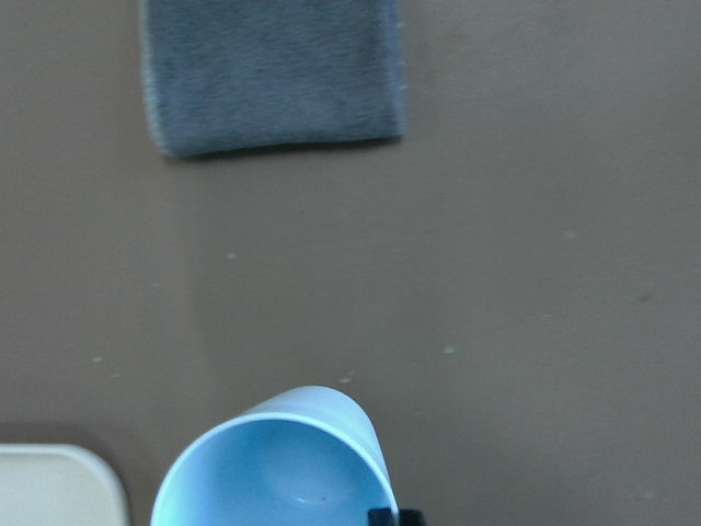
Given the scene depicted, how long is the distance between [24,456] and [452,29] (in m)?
0.319

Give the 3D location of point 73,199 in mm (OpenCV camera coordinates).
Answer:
(-148, -33, 270)

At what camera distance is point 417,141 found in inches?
9.57

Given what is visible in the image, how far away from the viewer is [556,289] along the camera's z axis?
0.238m

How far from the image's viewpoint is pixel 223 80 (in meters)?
0.243

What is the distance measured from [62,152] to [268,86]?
12.1cm

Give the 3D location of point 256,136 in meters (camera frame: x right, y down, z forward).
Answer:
(-0.045, -0.060, 0.242)

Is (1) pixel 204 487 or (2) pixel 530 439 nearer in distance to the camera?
(1) pixel 204 487

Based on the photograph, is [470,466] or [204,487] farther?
[470,466]

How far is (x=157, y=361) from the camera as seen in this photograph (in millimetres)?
268

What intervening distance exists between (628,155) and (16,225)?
0.313m

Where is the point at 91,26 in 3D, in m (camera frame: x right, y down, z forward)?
(-0.136, -0.122, 0.263)

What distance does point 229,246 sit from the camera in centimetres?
25.9

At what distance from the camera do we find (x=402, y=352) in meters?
0.250

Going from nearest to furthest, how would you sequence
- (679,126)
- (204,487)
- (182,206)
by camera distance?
1. (204,487)
2. (679,126)
3. (182,206)

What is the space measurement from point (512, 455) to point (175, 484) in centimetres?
15.5

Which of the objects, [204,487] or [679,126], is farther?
[679,126]

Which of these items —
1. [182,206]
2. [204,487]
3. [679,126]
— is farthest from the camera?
[182,206]

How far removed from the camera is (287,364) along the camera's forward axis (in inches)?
10.16

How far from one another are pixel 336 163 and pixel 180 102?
81 millimetres

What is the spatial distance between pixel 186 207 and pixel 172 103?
0.168 feet

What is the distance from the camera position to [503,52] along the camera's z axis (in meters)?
0.236

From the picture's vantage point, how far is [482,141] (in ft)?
0.784
